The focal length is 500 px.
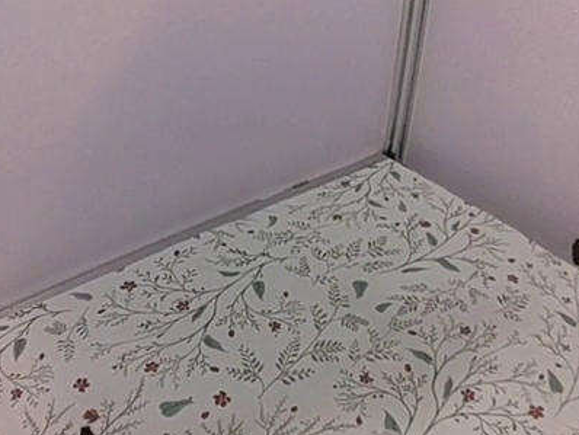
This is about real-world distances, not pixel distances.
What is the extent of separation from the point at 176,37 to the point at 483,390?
0.505m

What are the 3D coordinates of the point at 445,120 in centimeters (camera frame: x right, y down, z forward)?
(26.1, -16.4, 79.4)

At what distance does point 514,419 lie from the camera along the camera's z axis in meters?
0.428

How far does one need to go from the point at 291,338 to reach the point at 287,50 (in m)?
0.374

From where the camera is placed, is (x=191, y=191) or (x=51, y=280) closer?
(x=51, y=280)

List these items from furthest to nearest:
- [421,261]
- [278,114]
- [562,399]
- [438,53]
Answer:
1. [438,53]
2. [278,114]
3. [421,261]
4. [562,399]

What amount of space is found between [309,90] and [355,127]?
0.142 meters

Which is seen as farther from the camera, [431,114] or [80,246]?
[431,114]

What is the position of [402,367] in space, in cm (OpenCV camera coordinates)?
(11.5, 15.4, 48.5)

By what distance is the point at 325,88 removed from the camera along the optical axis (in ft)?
2.365

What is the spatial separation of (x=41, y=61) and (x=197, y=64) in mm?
187

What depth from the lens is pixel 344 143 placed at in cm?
81.1

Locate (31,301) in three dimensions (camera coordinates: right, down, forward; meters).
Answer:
(-0.306, 0.098, 0.529)

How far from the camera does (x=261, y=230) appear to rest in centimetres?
66.1

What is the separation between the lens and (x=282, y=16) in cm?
60.5

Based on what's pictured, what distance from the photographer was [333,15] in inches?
26.03

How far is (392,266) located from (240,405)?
271 mm

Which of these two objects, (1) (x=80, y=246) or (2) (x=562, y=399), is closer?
(2) (x=562, y=399)

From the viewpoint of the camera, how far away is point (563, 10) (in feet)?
1.858

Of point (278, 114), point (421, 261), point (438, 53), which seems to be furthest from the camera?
point (438, 53)

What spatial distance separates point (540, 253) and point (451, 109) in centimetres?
28.1

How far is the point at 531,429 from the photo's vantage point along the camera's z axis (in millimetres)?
417

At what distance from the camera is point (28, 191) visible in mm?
492
